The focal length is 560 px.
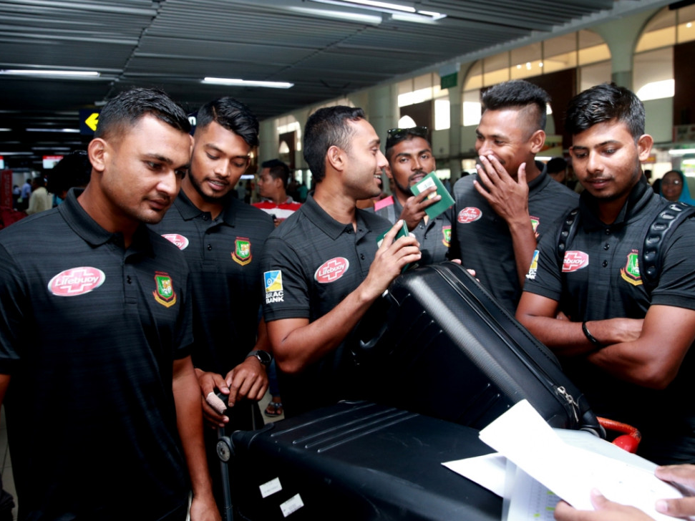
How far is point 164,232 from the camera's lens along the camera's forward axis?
2.06 m

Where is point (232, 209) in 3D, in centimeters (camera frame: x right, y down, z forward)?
(-45, -20, 221)

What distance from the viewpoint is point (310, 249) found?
1.82 m

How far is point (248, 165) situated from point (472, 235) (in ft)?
3.08

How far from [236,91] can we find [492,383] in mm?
11376

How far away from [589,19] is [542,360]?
701cm

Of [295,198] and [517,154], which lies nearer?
[517,154]

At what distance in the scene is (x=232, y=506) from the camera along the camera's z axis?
4.35ft

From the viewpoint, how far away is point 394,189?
3.11 m

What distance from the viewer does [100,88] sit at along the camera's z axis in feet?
33.4

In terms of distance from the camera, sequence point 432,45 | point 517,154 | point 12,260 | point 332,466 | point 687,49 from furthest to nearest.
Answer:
point 687,49 → point 432,45 → point 517,154 → point 12,260 → point 332,466

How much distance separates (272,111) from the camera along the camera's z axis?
15.0m

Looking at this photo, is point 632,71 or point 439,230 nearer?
point 439,230

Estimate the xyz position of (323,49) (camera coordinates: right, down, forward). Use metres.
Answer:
(-0.35, -3.06, 8.17)

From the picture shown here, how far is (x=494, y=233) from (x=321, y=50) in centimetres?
673

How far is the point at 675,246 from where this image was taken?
157cm

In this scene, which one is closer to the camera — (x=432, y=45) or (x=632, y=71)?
(x=432, y=45)

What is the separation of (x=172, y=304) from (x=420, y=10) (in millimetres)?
5770

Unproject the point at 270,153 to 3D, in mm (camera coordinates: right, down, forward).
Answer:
(-3205, -4467, 23408)

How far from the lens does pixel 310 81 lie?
1074 centimetres

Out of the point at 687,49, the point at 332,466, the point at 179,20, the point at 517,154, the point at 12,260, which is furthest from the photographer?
the point at 687,49

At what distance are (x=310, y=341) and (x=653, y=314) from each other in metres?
0.94

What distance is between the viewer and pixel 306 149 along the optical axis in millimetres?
2100
